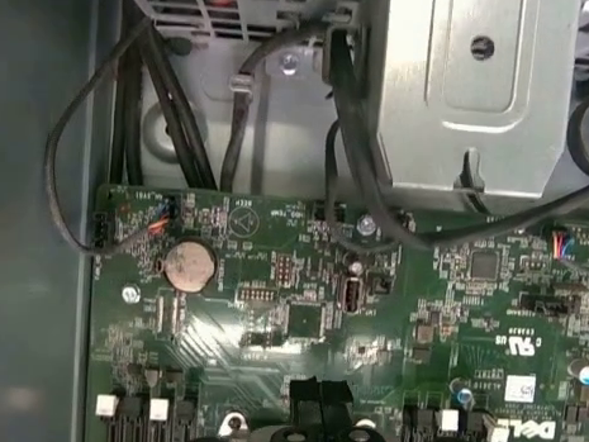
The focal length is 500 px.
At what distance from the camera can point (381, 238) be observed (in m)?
0.212

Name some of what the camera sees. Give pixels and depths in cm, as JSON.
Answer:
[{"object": "metal drive cage", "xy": [475, 51], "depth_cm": 12.4}]

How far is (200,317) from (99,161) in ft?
0.255

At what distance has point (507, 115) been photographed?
0.126m

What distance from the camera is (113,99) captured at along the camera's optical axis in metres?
0.217

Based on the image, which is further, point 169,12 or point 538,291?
point 538,291

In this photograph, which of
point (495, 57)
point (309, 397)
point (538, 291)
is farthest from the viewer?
point (538, 291)

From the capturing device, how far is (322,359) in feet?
0.710

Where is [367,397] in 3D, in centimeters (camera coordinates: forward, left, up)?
(21.9, -3.2, -7.6)

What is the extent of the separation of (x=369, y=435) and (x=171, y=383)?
0.121 meters

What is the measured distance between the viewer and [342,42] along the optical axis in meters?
0.143

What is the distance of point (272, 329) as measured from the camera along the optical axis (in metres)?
0.214

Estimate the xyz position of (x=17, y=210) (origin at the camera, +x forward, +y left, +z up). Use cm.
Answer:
(14.7, 8.2, 0.3)

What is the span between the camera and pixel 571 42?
12.5cm

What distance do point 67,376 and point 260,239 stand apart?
0.309 feet

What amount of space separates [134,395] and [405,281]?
0.409ft

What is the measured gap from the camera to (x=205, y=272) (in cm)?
20.4

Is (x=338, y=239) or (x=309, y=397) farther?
(x=338, y=239)
